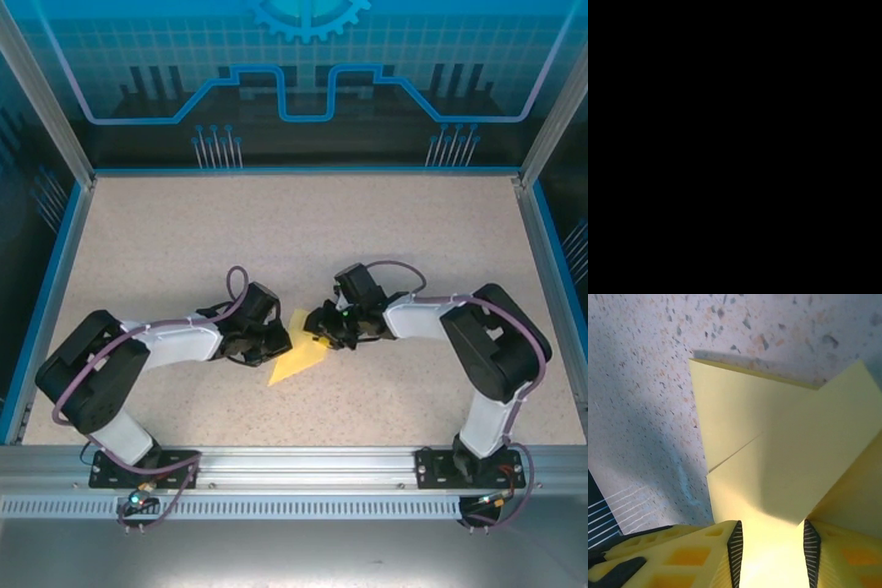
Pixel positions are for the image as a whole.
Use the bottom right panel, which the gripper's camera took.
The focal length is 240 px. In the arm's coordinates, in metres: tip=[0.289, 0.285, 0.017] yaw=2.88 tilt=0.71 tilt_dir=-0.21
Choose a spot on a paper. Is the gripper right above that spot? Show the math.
Paper: pixel (806, 448)
Going straight down, the gripper lands at: (784, 523)
Offset right in the picture ≈ 0.008 m
Offset up in the picture ≈ 0.038 m
Picture right, in the arm's axes = (cos(yaw), sin(yaw)) = (cos(2.88), sin(2.88)) = (-0.966, 0.259)
Picture up, in the arm's axes = (-sin(yaw), cos(yaw)) = (-0.259, -0.966)
Move = offset right · picture right + offset up · picture up = 0.008 · (-0.966, 0.259) + 0.038 · (-0.259, -0.966) = (-0.018, -0.035) m
New position = tip + move = (0.289, 0.285) + (-0.018, -0.035) = (0.271, 0.250) m
Length of the move = √((-0.018)² + (-0.035)²) = 0.039 m
Lined up (within 0.02 m)? 0.039 ≥ 0.02, so no
